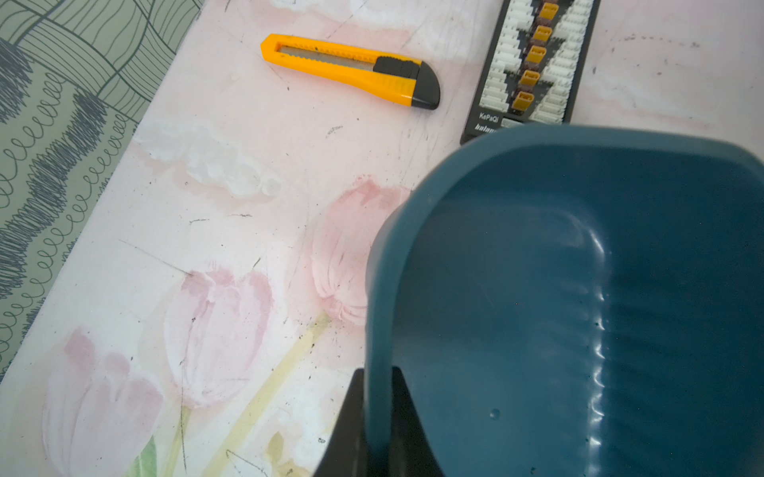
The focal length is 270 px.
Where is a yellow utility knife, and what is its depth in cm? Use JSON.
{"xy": [399, 78], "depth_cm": 20.8}
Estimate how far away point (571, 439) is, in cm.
15.8
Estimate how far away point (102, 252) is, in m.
0.233
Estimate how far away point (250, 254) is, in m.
0.216
